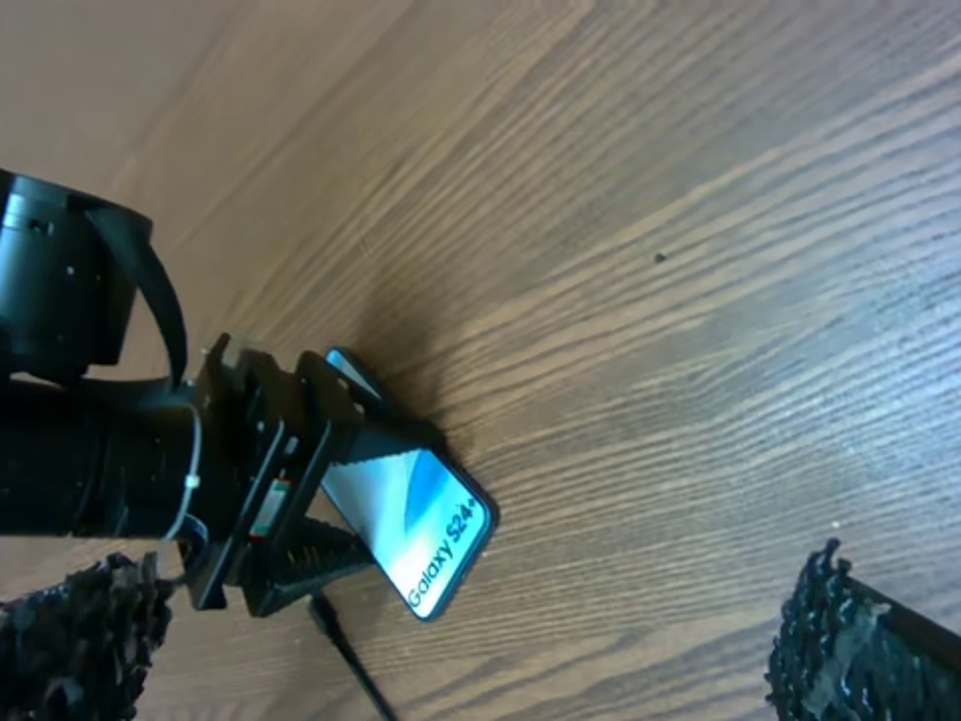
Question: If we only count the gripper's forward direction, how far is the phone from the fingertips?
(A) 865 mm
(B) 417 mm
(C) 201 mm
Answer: C

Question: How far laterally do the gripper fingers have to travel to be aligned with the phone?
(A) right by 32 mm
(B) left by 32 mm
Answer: B

